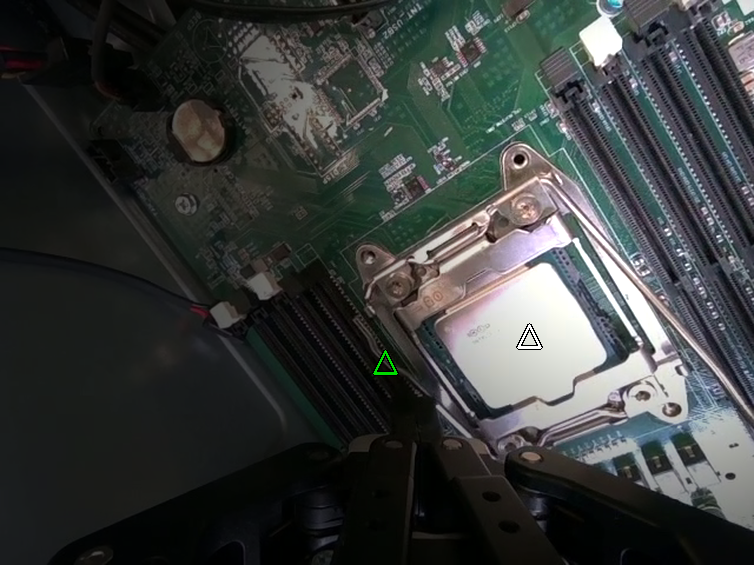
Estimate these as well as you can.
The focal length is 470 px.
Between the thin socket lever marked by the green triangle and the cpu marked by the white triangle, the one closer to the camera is the cpu.
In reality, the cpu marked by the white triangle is 42mm wide.
